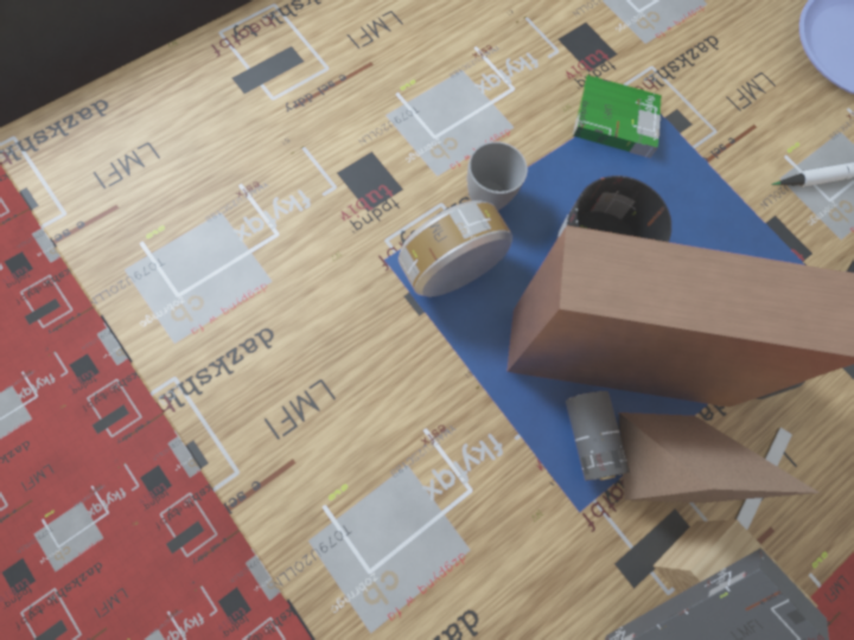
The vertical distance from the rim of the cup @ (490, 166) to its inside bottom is 2 in.
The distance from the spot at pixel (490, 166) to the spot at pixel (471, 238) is 5 in.
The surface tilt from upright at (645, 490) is 0°.
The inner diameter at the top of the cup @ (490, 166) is 2 in.
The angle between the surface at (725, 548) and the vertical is 90°.
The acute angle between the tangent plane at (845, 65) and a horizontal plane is 0°.
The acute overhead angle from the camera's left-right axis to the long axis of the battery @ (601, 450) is 80°.
